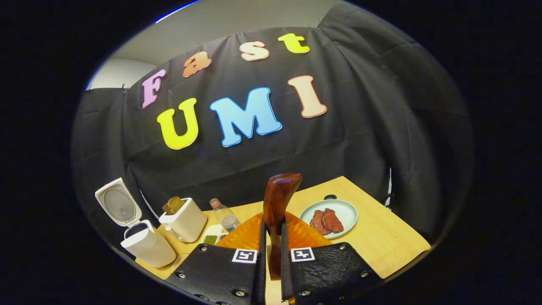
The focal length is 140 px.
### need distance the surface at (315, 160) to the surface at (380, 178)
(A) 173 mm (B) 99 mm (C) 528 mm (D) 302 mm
C

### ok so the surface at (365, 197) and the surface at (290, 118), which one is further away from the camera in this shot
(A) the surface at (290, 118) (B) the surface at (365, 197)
A

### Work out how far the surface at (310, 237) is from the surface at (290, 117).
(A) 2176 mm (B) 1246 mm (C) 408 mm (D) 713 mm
D

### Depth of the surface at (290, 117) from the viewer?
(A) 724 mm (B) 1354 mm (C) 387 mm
A

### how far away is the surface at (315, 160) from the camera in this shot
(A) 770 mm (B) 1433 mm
A

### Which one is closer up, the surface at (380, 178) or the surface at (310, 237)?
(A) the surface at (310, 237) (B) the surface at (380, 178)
A

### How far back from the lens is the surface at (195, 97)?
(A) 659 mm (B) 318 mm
A

